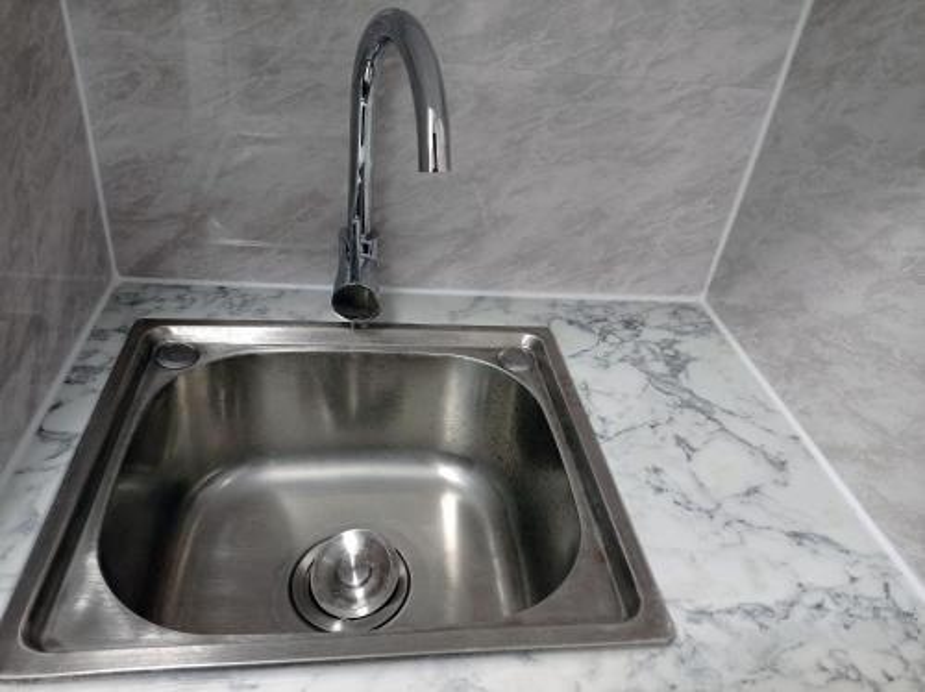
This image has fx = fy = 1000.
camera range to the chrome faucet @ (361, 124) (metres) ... 0.928
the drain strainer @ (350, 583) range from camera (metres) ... 0.980
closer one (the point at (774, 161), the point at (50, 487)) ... point at (50, 487)
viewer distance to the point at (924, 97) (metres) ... 0.878
